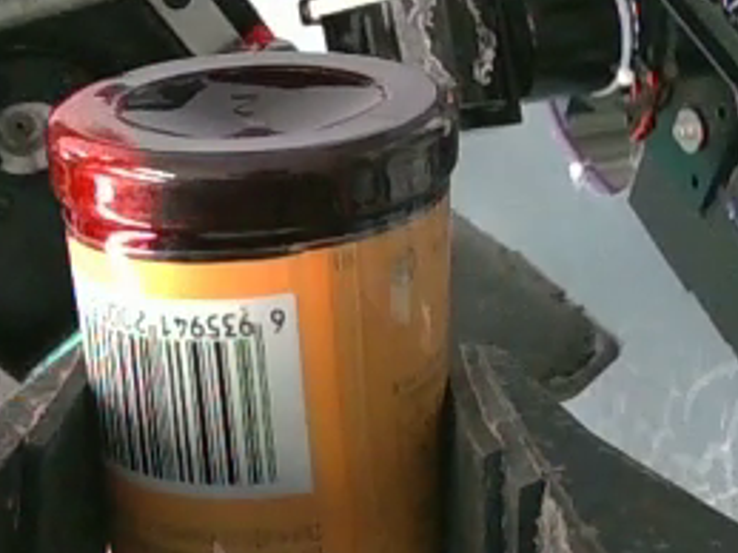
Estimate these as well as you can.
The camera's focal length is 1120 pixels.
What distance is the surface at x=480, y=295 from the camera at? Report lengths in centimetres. 19.3cm
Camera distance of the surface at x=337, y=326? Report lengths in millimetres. 112mm
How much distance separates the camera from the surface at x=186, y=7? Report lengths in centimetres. 20.9cm
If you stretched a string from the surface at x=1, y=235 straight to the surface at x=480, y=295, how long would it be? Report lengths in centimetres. 9.7cm
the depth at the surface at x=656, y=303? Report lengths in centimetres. 56.2cm
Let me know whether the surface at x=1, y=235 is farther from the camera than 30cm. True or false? false
